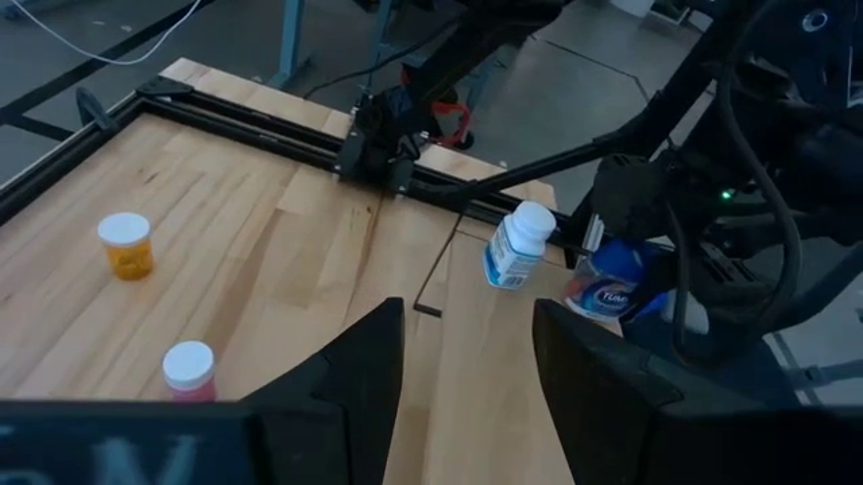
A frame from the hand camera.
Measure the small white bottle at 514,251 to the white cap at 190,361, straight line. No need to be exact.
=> Estimated: 30 cm.
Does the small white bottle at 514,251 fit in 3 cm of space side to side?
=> no
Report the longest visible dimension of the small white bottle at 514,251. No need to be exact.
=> Best guess, 9 cm.
